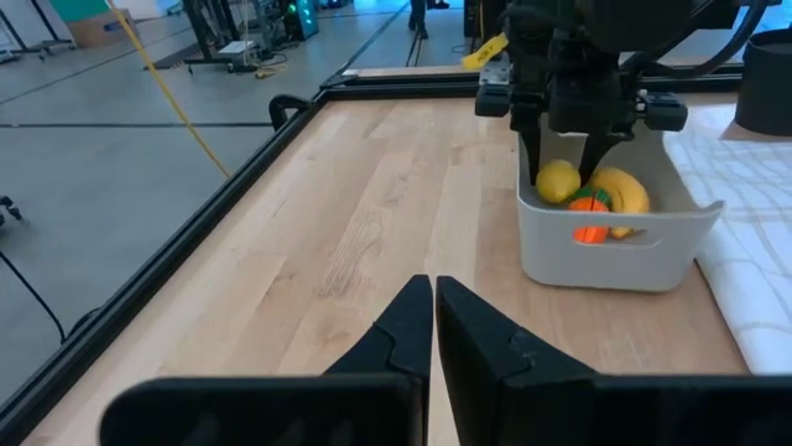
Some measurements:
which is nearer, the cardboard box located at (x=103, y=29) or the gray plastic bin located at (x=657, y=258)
gray plastic bin
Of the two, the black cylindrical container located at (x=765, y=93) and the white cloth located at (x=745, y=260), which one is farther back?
black cylindrical container
